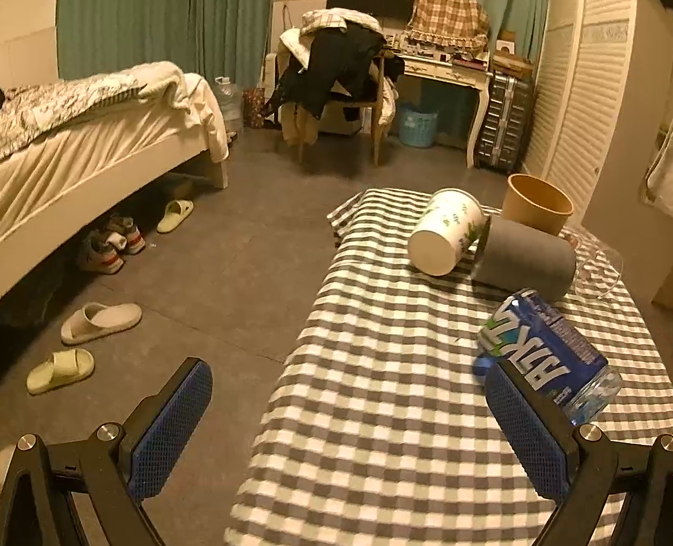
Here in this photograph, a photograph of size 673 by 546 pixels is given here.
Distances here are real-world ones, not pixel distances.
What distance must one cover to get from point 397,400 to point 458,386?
51 millimetres

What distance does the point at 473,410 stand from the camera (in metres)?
0.22

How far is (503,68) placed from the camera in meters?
1.71

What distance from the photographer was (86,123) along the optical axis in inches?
29.60

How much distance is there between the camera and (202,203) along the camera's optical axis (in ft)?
4.89

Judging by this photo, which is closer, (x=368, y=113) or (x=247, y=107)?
(x=368, y=113)

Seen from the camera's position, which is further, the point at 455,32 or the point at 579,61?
the point at 455,32

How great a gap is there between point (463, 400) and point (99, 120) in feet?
3.92

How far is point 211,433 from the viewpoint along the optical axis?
0.67 metres

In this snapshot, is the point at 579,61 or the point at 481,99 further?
the point at 481,99

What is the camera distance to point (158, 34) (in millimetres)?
2173

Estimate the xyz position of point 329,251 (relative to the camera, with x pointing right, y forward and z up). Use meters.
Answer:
(-0.025, 1.241, 0.078)

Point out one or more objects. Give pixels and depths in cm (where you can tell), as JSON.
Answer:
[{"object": "bed", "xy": [35, 168]}, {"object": "grey cylinder", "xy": [523, 260], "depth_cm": 28.3}, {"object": "clear plastic cup", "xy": [593, 265]}, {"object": "blue-labelled bottle", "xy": [544, 357], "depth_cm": 18.6}, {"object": "white paper cup", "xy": [444, 238], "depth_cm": 30.0}, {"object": "standing brown paper cup", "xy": [536, 205]}]

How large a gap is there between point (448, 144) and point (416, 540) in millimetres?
2702

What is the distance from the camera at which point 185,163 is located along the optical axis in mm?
1541

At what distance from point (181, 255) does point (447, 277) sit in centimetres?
109.0

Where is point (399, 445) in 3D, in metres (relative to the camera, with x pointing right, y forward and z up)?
(0.041, 0.197, -0.114)

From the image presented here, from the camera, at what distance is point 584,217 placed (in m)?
1.04
